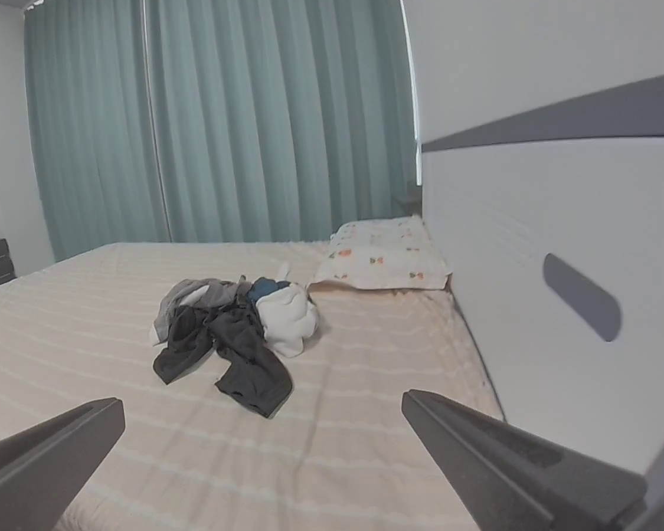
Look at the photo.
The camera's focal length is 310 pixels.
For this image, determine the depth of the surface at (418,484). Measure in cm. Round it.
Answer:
~37 cm.
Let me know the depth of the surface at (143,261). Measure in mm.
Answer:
~1370 mm.
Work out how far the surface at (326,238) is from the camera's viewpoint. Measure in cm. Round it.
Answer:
~194 cm.
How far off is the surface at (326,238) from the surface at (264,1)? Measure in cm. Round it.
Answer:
~155 cm.
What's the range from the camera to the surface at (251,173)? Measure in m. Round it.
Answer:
~1.85 m.
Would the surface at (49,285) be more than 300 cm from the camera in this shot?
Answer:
No.
